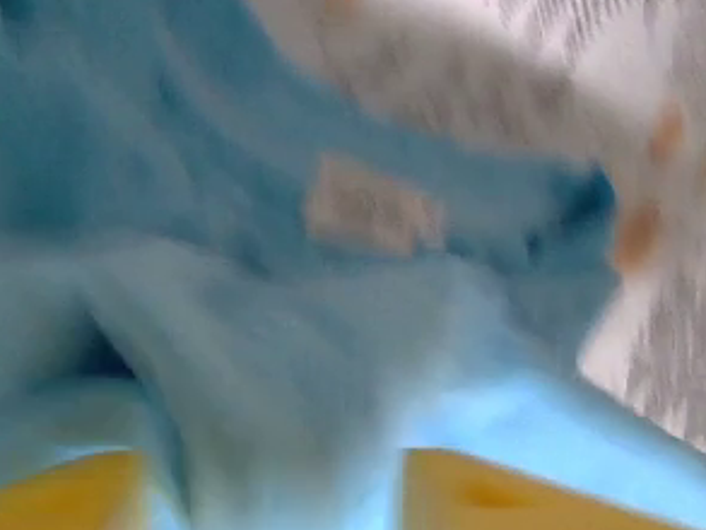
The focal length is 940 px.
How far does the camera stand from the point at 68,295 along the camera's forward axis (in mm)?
135

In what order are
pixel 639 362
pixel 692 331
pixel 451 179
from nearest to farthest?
pixel 451 179, pixel 639 362, pixel 692 331

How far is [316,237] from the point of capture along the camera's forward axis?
0.695ft

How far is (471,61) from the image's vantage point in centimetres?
24.3

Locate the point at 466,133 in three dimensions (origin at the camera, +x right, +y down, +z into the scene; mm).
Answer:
(30, -35, 251)

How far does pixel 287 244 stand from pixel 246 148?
2.5 centimetres

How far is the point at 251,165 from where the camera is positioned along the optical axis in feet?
0.61

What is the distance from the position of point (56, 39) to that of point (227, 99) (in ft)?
0.13

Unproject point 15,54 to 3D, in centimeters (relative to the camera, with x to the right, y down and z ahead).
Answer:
(-5.3, -3.3, 14.0)

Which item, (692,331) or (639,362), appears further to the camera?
(692,331)

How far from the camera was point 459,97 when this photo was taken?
0.798 ft

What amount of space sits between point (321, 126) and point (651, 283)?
0.693ft

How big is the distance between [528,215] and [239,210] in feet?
0.39

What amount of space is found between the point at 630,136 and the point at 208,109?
0.19 metres

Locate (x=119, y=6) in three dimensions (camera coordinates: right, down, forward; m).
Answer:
(-0.039, -0.043, 0.152)

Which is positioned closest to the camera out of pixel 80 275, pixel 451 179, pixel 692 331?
pixel 80 275

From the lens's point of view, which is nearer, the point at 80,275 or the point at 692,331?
the point at 80,275

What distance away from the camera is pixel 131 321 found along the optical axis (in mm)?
133

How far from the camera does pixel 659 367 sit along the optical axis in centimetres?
40.8

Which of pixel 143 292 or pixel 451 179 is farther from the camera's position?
pixel 451 179

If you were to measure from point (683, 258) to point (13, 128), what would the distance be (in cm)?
30.9

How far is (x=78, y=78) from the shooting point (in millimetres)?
147

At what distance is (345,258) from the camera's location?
0.728ft
